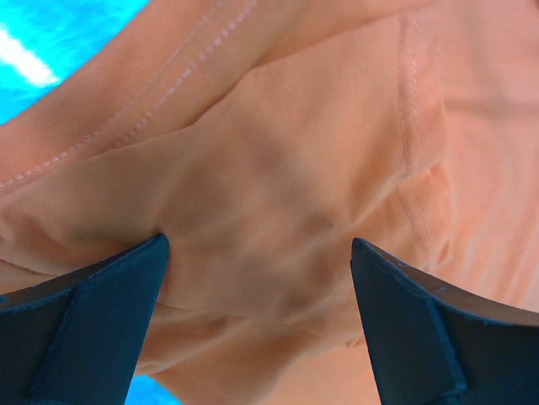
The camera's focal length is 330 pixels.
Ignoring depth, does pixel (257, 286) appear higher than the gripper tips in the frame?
No.
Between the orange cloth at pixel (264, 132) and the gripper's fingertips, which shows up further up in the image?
The orange cloth at pixel (264, 132) is further up in the image.
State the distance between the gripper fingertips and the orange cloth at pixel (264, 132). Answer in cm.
Looks like 4.9 centimeters.
